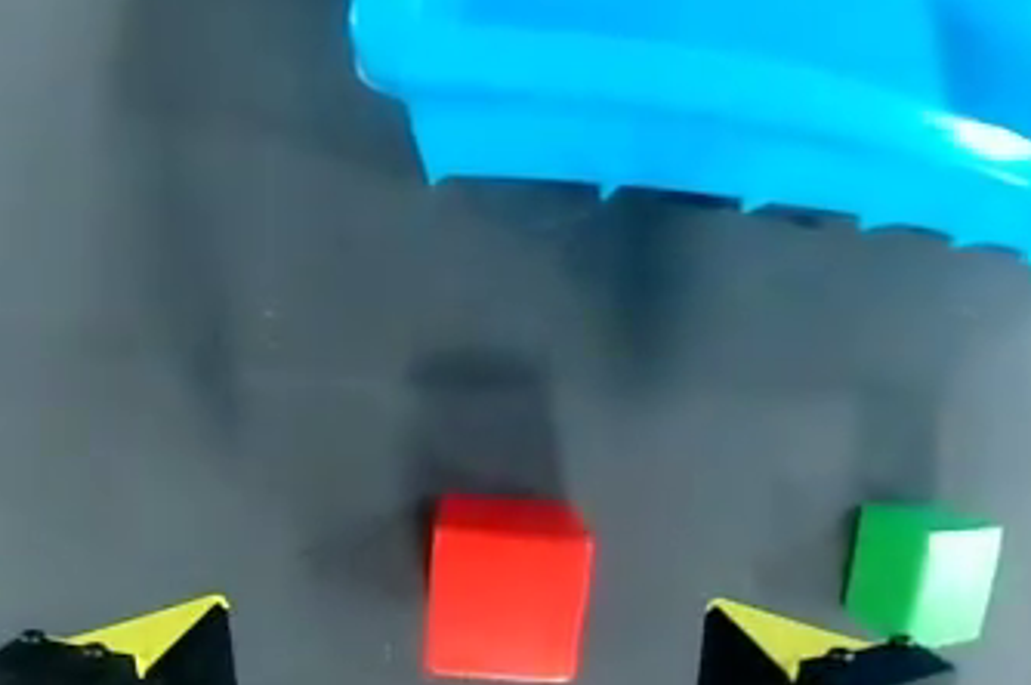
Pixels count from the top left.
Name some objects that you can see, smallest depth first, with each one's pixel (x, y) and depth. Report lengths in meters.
- green cube: [924, 575], 0.112 m
- red cube: [507, 578], 0.112 m

